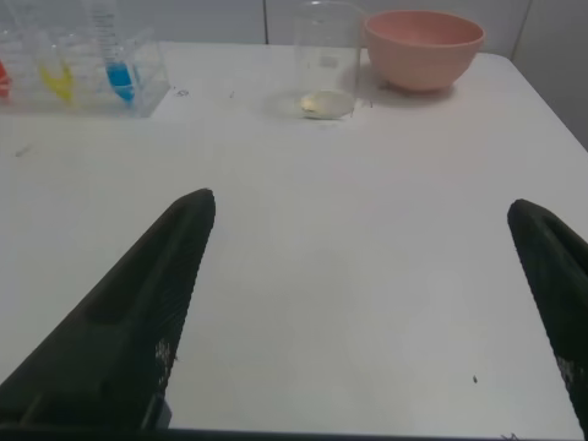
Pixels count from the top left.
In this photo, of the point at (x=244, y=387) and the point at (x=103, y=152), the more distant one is the point at (x=103, y=152).
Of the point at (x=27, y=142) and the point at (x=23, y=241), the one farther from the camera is the point at (x=27, y=142).
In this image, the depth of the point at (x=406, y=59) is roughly 449 mm.
